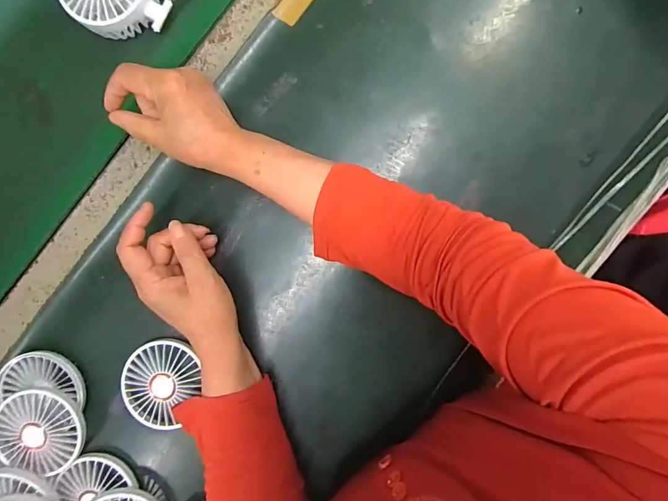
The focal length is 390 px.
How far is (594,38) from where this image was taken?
371 millimetres

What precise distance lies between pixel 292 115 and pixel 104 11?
0.658ft

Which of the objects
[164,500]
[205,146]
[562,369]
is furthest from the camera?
[164,500]

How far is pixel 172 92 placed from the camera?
0.315m

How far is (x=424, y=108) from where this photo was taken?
386 millimetres

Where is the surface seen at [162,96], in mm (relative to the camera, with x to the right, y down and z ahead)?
(-143, -128, 318)

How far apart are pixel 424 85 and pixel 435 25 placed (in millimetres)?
56

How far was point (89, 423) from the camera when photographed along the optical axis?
42.9cm

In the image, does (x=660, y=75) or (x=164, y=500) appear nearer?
(x=660, y=75)

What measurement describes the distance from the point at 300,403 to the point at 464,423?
0.171 meters

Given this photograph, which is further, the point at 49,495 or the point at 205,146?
the point at 49,495

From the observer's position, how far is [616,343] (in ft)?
0.663

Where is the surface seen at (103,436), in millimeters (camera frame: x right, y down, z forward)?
(-253, 203, 435)

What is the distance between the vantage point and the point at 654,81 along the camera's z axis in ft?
1.213

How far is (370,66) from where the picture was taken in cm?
38.4

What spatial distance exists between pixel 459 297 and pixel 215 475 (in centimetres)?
27.0

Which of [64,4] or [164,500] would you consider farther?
[164,500]

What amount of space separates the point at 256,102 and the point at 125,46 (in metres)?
0.151

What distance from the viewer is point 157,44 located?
0.403 m

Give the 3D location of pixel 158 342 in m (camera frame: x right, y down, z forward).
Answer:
(-0.180, 0.094, 0.404)

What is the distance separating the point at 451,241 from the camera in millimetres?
312

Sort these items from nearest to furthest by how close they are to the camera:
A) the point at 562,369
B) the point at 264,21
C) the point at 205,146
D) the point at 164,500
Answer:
the point at 562,369 → the point at 205,146 → the point at 264,21 → the point at 164,500

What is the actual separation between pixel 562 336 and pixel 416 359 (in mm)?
186
